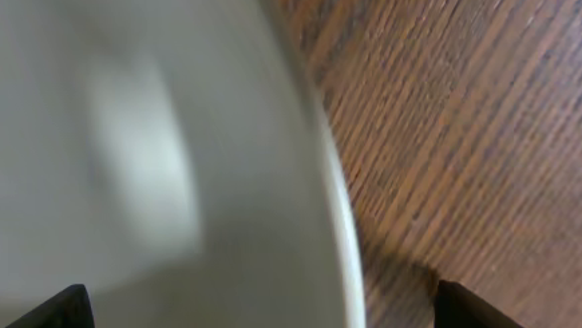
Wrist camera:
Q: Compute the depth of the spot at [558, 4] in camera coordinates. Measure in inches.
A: Roughly 3.2 in.
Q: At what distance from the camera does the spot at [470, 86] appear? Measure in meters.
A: Close to 0.088 m.
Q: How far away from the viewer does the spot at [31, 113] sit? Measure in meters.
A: About 0.106 m.
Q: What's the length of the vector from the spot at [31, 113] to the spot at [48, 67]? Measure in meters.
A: roughly 0.014 m
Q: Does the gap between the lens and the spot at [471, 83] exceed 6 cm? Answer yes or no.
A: Yes
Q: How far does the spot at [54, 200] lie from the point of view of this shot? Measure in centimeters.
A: Estimated at 11.3 cm.
